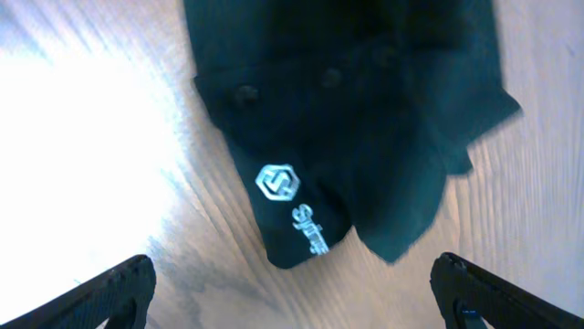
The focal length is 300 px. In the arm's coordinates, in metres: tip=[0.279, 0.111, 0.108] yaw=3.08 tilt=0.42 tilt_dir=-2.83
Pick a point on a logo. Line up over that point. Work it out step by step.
Logo: at (276, 181)
Where the gripper would land: (225, 165)
Error right in the image ≈ 0.023 m
Error up in the image ≈ -0.001 m
Image right, in the arm's axes = (cos(yaw), sin(yaw)) = (cos(3.08), sin(3.08)) = (-0.998, 0.062)
Image up, in the arm's axes = (-sin(yaw), cos(yaw)) = (-0.062, -0.998)
Move = error right · image right + error up · image up = 0.023 · (-0.998, 0.062) + (-0.001) · (-0.062, -0.998) = (-0.023, 0.002) m
Target = tip + move = (0.279, 0.111) + (-0.023, 0.002) = (0.256, 0.113) m
Distance to move = √((-0.023)² + 0.002²) = 0.023 m
Lined up before moving (within 0.02 m)? 0.023 ≥ 0.02, so no
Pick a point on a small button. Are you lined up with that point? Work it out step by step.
Small button: at (246, 92)
Where the gripper would land: (225, 165)
Error right in the image ≈ 0.011 m
Error up in the image ≈ 0.050 m
Image right, in the arm's axes = (cos(yaw), sin(yaw)) = (cos(3.08), sin(3.08)) = (-0.998, 0.062)
Image up, in the arm's axes = (-sin(yaw), cos(yaw)) = (-0.062, -0.998)
Move = error right · image right + error up · image up = 0.011 · (-0.998, 0.062) + 0.050 · (-0.062, -0.998) = (-0.014, -0.049) m
Target = tip + move = (0.279, 0.111) + (-0.014, -0.049) = (0.265, 0.062) m
Distance to move = √((-0.014)² + (-0.049)²) = 0.051 m
Lined up (within 0.02 m)? 0.051 ≥ 0.02, so no
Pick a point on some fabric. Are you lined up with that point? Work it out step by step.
Fabric: at (349, 115)
Where the gripper would land: (225, 165)
Error right in the image ≈ 0.070 m
Error up in the image ≈ 0.036 m
Image right, in the arm's axes = (cos(yaw), sin(yaw)) = (cos(3.08), sin(3.08)) = (-0.998, 0.062)
Image up, in the arm's axes = (-sin(yaw), cos(yaw)) = (-0.062, -0.998)
Move = error right · image right + error up · image up = 0.070 · (-0.998, 0.062) + 0.036 · (-0.062, -0.998) = (-0.072, -0.032) m
Target = tip + move = (0.279, 0.111) + (-0.072, -0.032) = (0.207, 0.079) m
Distance to move = √((-0.072)² + (-0.032)²) = 0.079 m
Lined up (within 0.02 m)? 0.079 ≥ 0.02, so no
